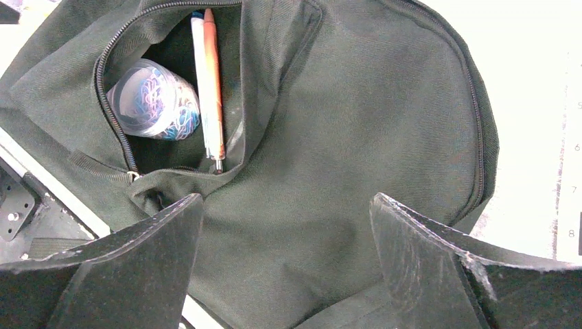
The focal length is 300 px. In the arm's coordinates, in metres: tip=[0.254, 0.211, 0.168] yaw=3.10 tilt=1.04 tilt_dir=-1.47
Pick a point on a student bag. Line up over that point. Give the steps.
Student bag: at (357, 137)
Going straight down, the gripper lands at: (315, 201)
Offset right in the picture ≈ 0.035 m
Offset up in the picture ≈ 0.048 m
Picture right, in the arm's axes = (cos(yaw), sin(yaw)) = (cos(3.10), sin(3.10)) = (-0.999, 0.042)
Picture up, in the arm's axes = (-sin(yaw), cos(yaw)) = (-0.042, -0.999)
Move = offset right · picture right + offset up · picture up = 0.035 · (-0.999, 0.042) + 0.048 · (-0.042, -0.999) = (-0.037, -0.046) m
Target = tip + move = (0.254, 0.211) + (-0.037, -0.046) = (0.217, 0.165) m
Length of the move = √((-0.037)² + (-0.046)²) = 0.059 m
Already lined up (within 0.02 m)? 0.059 ≥ 0.02, so no
